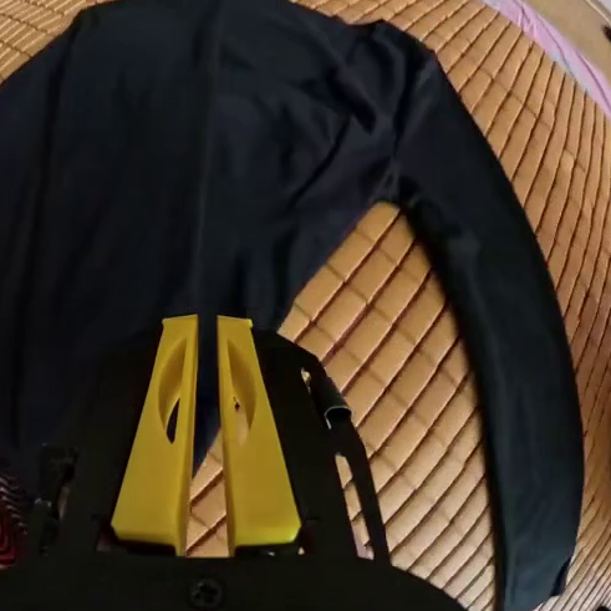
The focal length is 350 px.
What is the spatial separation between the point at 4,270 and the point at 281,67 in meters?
0.31

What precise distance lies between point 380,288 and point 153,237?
17.2 cm

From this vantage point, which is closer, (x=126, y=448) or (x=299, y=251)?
(x=126, y=448)

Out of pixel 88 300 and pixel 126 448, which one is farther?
pixel 88 300

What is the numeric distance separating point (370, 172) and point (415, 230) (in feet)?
0.20

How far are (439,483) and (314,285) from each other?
0.595 ft

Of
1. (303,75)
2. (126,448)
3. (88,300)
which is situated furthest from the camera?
(303,75)

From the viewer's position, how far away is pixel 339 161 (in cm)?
26.9

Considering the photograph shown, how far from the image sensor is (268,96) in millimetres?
269

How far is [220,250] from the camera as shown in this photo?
0.24 metres

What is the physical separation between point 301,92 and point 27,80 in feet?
0.89

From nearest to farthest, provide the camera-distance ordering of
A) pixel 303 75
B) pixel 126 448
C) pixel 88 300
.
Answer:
pixel 126 448 < pixel 88 300 < pixel 303 75

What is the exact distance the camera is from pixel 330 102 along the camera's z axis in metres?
0.29

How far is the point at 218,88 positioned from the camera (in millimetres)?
258

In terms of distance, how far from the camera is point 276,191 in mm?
253

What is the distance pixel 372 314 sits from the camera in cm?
26.4

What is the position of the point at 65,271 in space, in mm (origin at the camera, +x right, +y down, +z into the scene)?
(-171, -27, 212)

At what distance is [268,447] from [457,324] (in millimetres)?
243

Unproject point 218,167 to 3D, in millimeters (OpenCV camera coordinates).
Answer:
(-61, -104, 245)

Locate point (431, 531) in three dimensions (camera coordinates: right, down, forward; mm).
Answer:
(110, 172, 241)

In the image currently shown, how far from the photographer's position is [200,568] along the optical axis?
44 mm

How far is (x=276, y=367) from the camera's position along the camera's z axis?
9.7 cm

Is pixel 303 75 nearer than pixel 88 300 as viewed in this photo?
No
